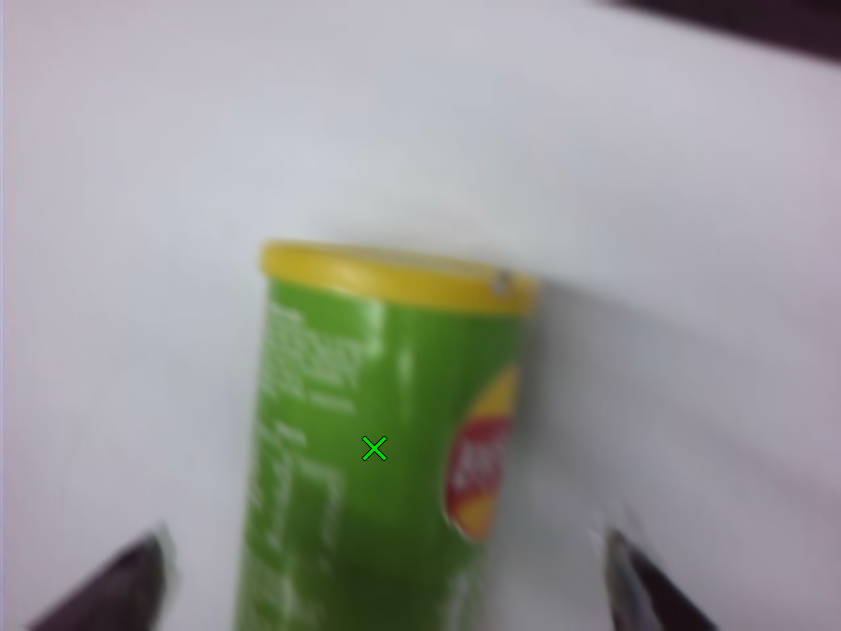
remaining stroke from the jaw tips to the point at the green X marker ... 3.0 centimetres
